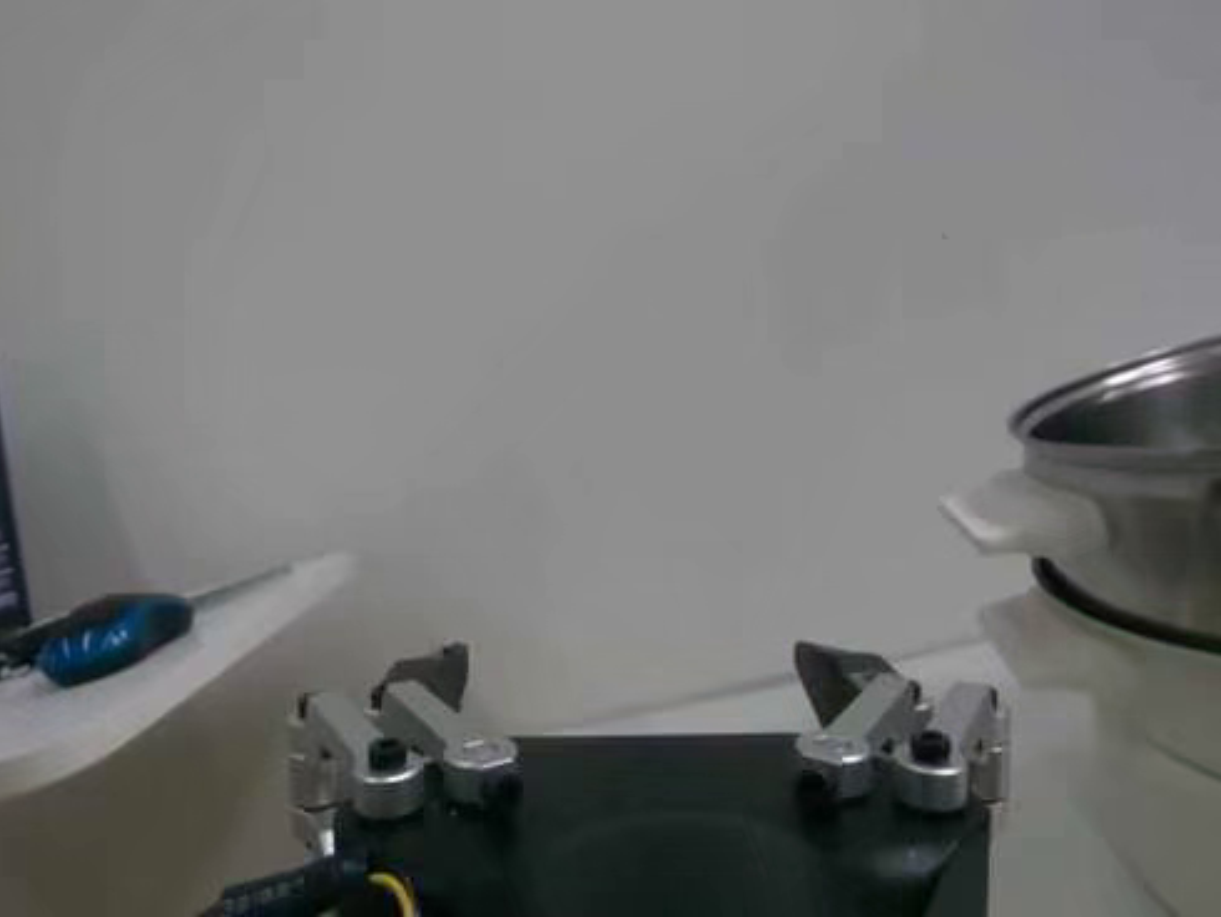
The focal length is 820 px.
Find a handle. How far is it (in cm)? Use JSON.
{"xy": [1017, 517], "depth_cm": 33.9}
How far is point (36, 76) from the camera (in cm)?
72.8
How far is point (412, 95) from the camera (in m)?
0.68
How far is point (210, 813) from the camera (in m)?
0.80
